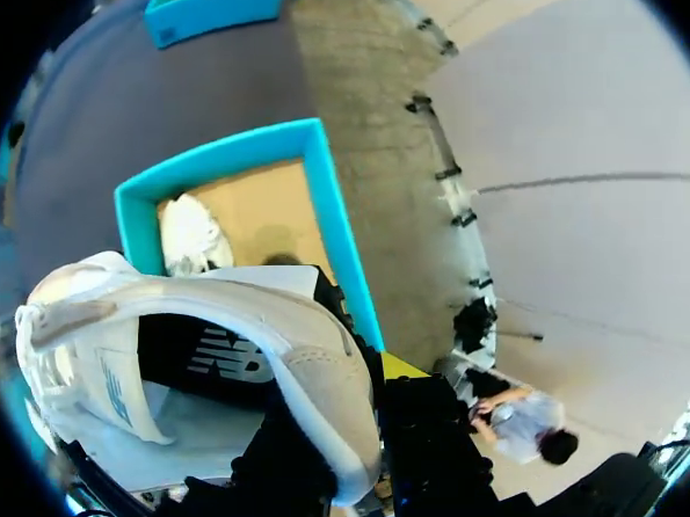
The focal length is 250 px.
In this photo, does the surface at (485, 97) lie less than 70cm from the point the shot was taken from? nope
What's the depth of the surface at (340, 124) in this frame? Measure in cm. Close to 120.7cm.
Distance of the surface at (340, 124) relative to the surface at (499, 277)? Measure in cm. Straight line: 140.1cm.
Where along the depth axis is the surface at (535, 148), counting from the camera? Measure in cm. 81.2cm from the camera.
Could you tell me how far apart the surface at (350, 107) and the surface at (563, 225) really are? Measure in cm. About 131.1cm.
Estimate the camera's range to the surface at (563, 225). Measure in cm. Roughly 83.3cm.
Find the depth of the surface at (178, 193). Measure in cm. Approximately 34.3cm.
